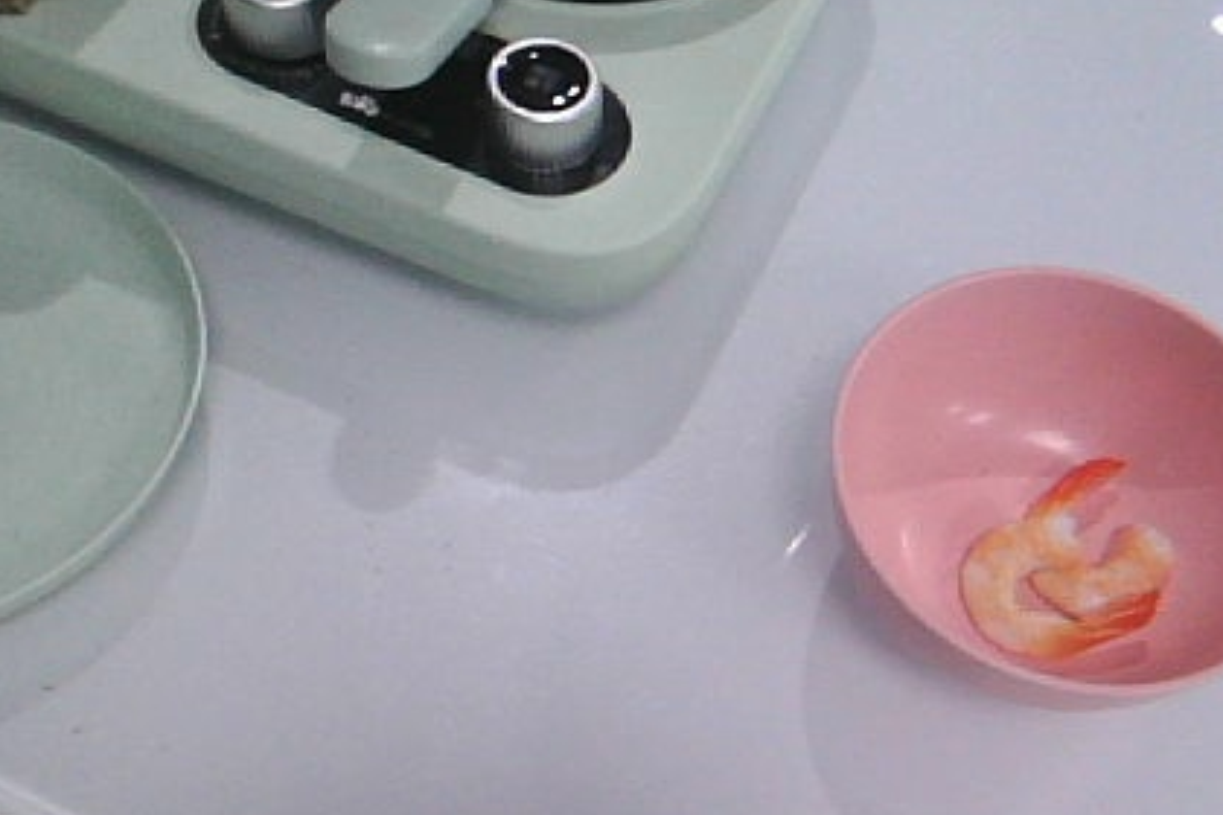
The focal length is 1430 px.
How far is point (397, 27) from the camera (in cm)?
37.5
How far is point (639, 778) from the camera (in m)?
0.398
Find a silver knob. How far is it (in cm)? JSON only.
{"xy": [545, 85], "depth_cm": 40.2}
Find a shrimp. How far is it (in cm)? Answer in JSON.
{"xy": [1029, 557], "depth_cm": 41.9}
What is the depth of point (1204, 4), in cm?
56.0
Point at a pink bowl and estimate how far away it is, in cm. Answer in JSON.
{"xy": [1011, 376], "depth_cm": 43.3}
